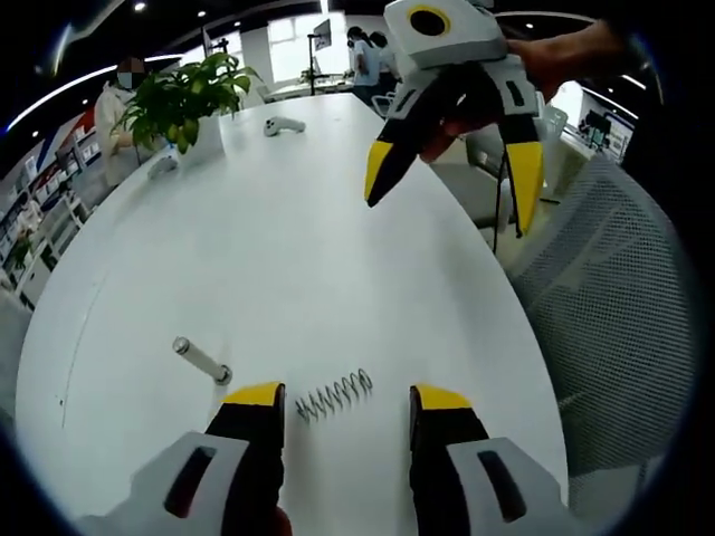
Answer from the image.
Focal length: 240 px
[INFO] closest between the spot at pixel (x=390, y=476) and the spot at pixel (x=242, y=372): The spot at pixel (x=390, y=476)
[INFO] closest between the spot at pixel (x=193, y=181) and the spot at pixel (x=249, y=197): The spot at pixel (x=249, y=197)
[INFO] closest between the spot at pixel (x=463, y=295) and the spot at pixel (x=317, y=449): The spot at pixel (x=317, y=449)
[INFO] the spot at pixel (x=194, y=363) distance to camera: 12.2 centimeters
